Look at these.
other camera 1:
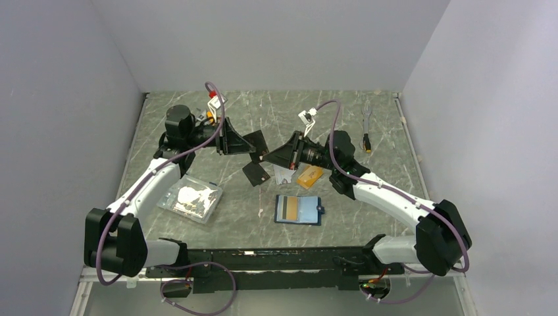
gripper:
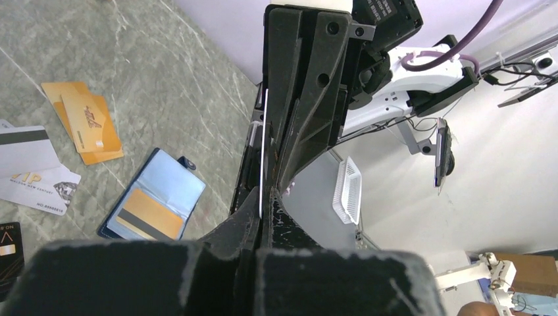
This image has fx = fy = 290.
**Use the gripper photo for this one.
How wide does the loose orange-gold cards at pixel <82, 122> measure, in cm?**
6.5 centimeters

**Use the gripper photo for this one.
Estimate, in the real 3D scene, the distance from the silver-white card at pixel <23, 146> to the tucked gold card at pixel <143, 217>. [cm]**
15.4 centimeters

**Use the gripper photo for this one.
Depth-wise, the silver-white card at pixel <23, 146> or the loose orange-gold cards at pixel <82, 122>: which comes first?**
the silver-white card

